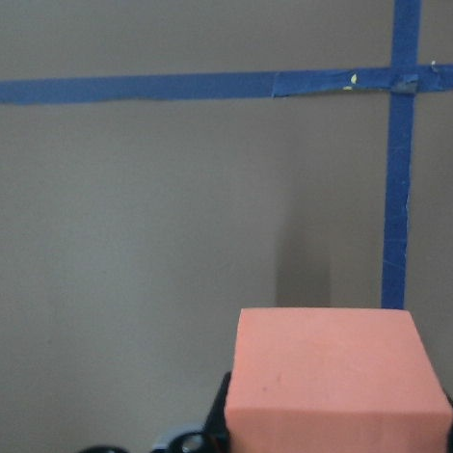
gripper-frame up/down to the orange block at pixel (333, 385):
20 mm up.
